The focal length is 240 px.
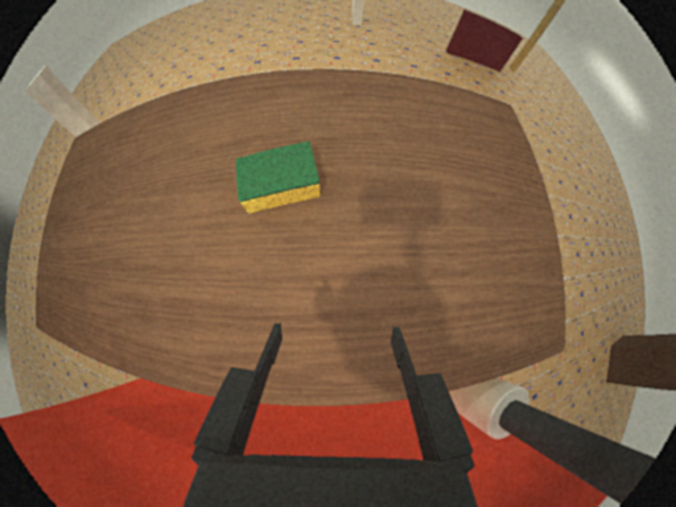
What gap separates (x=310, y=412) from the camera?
0.611 metres

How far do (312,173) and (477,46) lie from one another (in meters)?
2.494

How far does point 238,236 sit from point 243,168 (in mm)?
86

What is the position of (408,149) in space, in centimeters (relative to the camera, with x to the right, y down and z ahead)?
(10.6, -15.5, 31.8)

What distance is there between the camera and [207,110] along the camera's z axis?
322 millimetres

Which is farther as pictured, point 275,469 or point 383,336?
point 383,336

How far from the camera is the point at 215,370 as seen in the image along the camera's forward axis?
24.4 cm

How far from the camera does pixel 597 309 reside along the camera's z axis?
3.477 feet

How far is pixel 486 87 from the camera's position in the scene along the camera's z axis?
55.38 inches

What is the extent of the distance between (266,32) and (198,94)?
6.930 feet

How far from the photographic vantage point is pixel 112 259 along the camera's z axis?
261 millimetres

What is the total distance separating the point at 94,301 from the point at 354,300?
44.2 centimetres

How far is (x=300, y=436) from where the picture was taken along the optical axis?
46.6 centimetres

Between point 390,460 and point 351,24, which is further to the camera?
point 351,24

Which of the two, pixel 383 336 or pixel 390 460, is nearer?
pixel 390 460

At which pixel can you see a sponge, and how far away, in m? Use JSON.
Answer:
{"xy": [277, 177], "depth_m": 0.254}

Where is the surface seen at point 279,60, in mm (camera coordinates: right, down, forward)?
(-446, -1467, 1322)

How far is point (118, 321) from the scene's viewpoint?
0.242 metres
